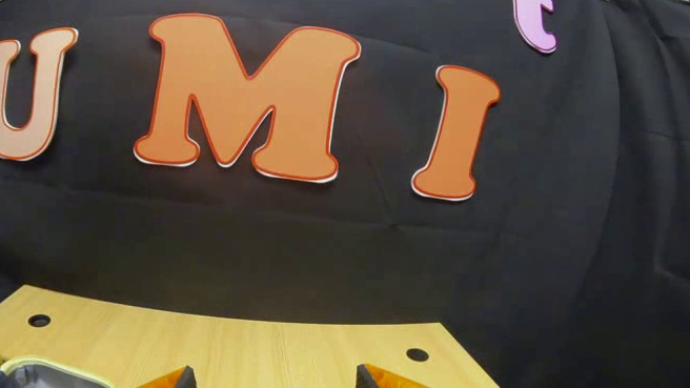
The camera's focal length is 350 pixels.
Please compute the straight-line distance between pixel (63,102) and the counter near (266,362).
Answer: Around 27.9 in.
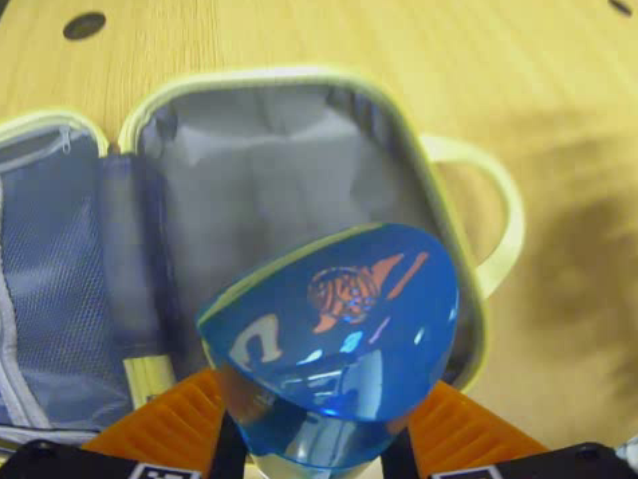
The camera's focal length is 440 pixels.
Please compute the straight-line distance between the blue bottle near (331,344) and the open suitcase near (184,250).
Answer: Around 10.1 in.
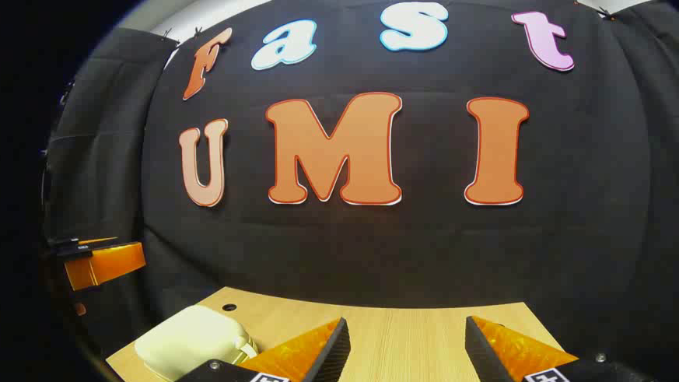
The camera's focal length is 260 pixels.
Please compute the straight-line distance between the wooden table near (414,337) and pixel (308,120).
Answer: Around 27.5 in.
